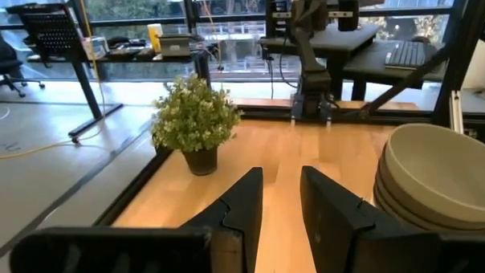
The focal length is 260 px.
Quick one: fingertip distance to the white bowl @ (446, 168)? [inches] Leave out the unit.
15.0

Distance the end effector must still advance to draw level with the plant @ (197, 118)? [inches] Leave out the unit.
15.5

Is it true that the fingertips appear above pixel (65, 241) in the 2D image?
yes

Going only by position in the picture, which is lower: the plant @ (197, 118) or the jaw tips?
the jaw tips

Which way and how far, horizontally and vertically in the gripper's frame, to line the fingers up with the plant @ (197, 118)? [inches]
left 5.3 / down 3.6

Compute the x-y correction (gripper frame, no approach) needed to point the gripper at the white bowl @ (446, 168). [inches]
right 10.4 / down 4.8

